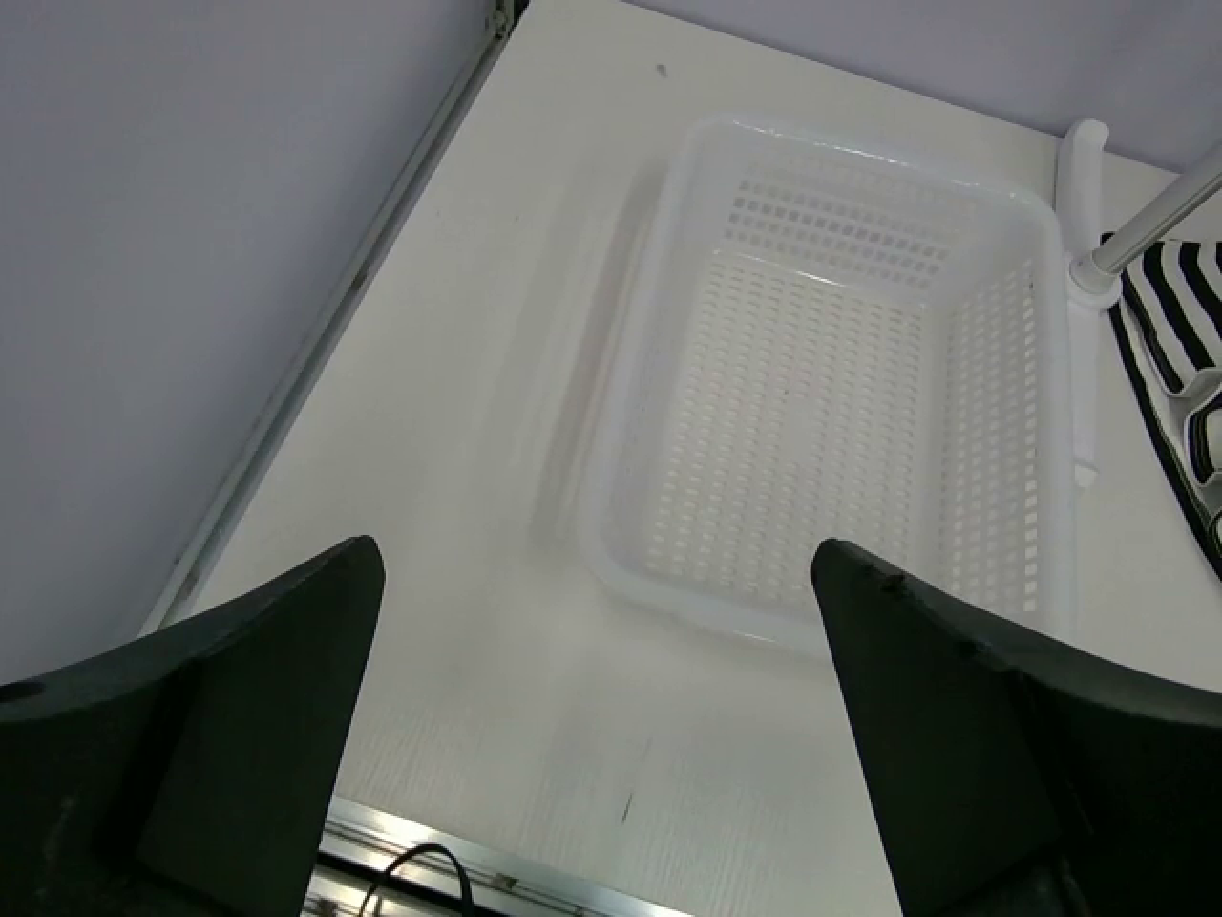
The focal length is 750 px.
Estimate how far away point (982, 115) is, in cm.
68.3
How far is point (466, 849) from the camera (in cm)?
40.4
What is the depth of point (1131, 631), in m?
0.494
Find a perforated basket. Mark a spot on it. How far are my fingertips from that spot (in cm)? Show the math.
Where the fingertips would meet: pixel (604, 562), depth ≈ 14.9 cm
Perforated basket: pixel (842, 367), depth ≈ 55.0 cm
Ahead = object depth - fingertip depth = 55.0 - 14.9 = 40.1 cm
Right of the fingertips ≈ 17.1 cm
Down from the fingertips ≈ -9.1 cm
Distance = sqrt(ahead^2 + right^2 + down^2) = sqrt(40.1^2 + 17.1^2 + (-9.1)^2) = 44.5 cm
